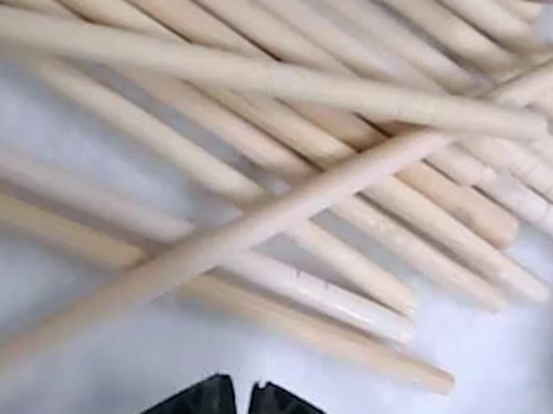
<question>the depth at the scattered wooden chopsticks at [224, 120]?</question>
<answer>167 mm, roughly.</answer>
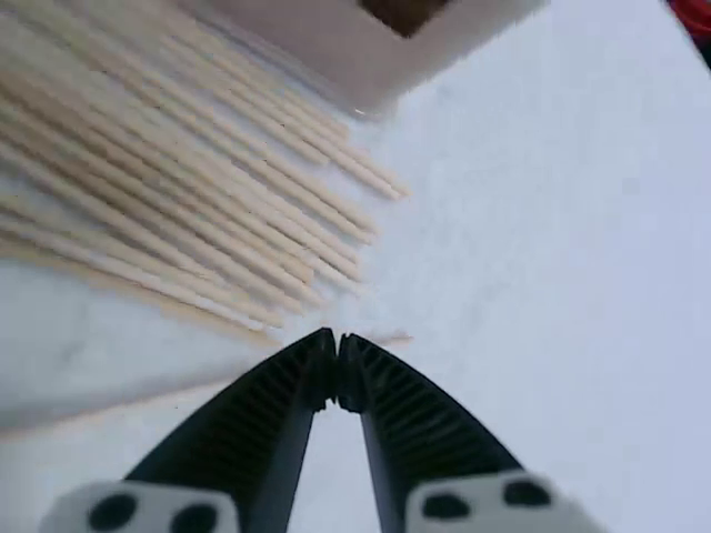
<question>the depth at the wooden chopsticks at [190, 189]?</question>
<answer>212 mm, roughly.</answer>
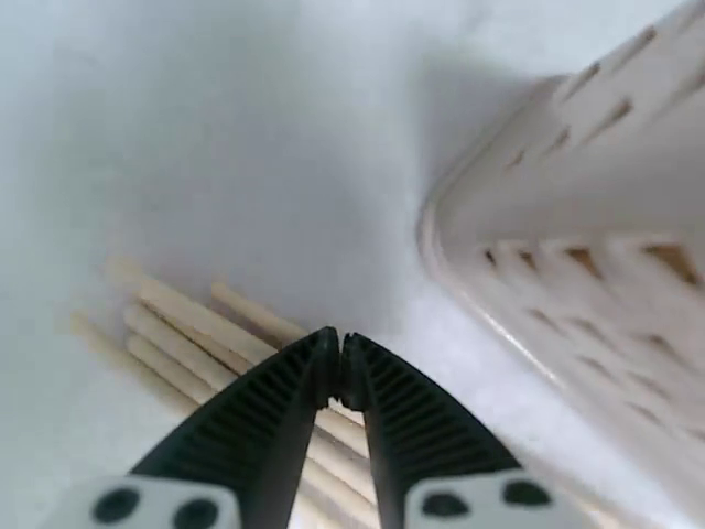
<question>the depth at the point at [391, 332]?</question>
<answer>152 mm, roughly.</answer>
